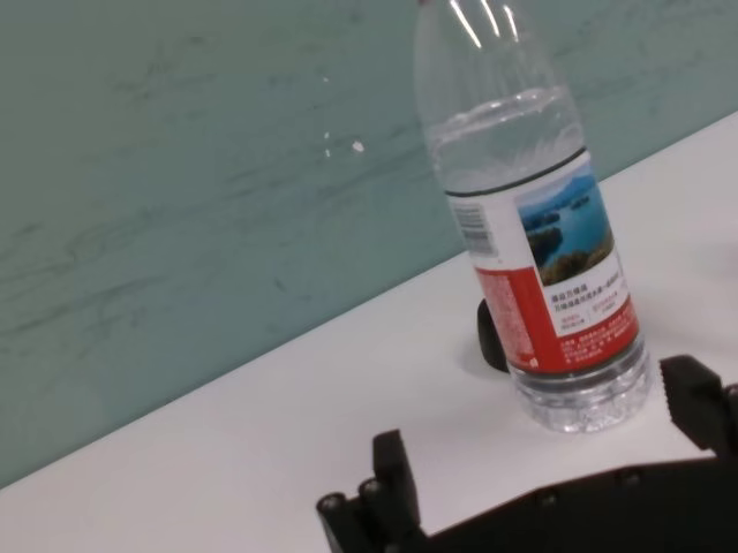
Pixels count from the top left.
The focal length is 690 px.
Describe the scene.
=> A clear plastic bottle with a red and white label stands on a white surface, with a small black object partly hidden behind it. A greenish, scuffed panel rises behind the surface, and the view is tilted. Black gripper parts are visible along the bottom and right edge.
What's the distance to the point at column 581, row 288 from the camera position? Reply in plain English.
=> In camera coordinates, the point at column 581, row 288 has a depth of 0.288 m.
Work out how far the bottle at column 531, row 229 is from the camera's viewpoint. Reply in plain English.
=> The bottle at column 531, row 229 appears at a camera distance of 0.281 m.
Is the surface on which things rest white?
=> Yes, it's white.
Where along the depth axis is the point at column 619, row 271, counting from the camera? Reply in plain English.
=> From the viewpoint of this photo, the point at column 619, row 271 is 0.303 m away.
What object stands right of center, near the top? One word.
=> Bottle
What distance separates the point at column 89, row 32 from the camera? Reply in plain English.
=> The image puts the point at column 89, row 32 at a depth of 0.477 m.
